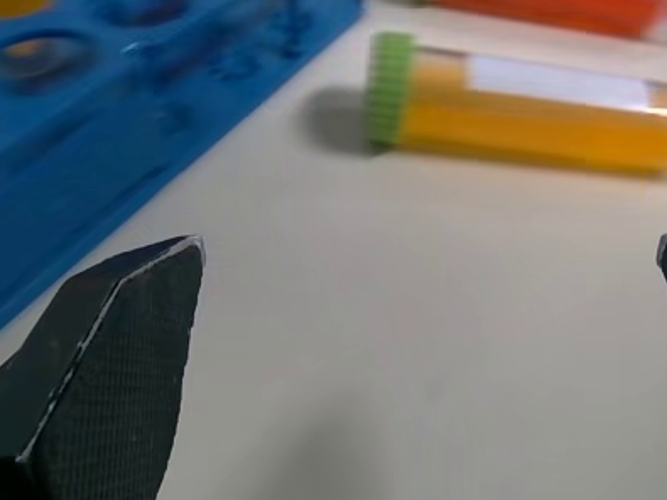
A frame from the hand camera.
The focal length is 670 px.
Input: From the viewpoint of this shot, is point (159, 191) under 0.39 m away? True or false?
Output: true
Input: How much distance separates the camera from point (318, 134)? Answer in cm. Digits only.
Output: 21.6
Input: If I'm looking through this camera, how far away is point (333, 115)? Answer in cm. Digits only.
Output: 22.2
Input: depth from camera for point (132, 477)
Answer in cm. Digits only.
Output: 7.6
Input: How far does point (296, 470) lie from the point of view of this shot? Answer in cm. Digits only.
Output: 14.6
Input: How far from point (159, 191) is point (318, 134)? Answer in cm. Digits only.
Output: 5.3
